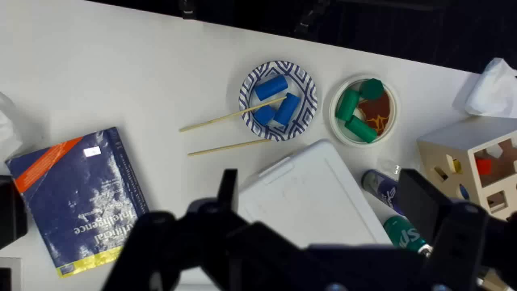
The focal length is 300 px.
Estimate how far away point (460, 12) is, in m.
1.388
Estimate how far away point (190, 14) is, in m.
0.524
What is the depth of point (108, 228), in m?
0.562
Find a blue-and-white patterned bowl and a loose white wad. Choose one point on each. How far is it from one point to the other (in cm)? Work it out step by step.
Blue-and-white patterned bowl: at (309, 97), depth: about 58.0 cm
Loose white wad: at (493, 91), depth: about 62.5 cm
Difference across the image: about 39.7 cm
Depth difference = 62.5 - 58.0 = 4.5 cm
Distance = sqrt(difference across the image^2 + depth difference^2) = sqrt(39.7^2 + 4.5^2) = 40.0 cm
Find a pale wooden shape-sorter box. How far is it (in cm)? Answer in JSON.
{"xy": [470, 173], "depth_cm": 50.2}
